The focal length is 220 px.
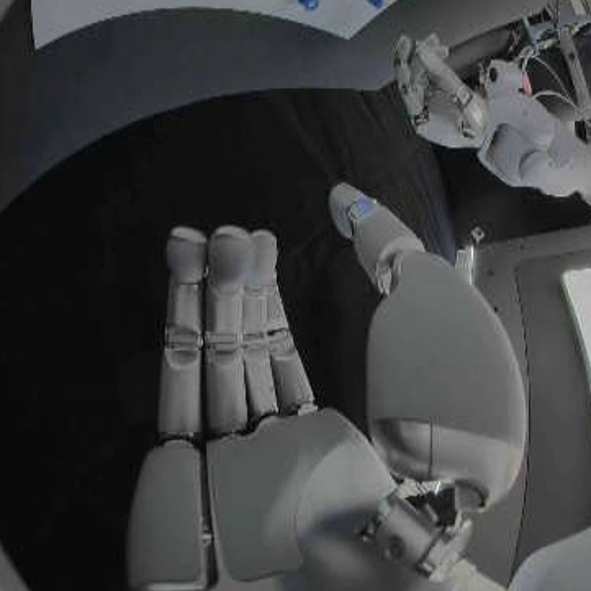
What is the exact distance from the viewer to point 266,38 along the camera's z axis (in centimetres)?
20.4

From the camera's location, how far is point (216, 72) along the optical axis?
0.733 feet

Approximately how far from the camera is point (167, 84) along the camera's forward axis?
0.615 ft

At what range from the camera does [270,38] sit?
208 mm

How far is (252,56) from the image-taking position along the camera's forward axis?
229mm

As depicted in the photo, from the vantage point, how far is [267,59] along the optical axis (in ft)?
0.821
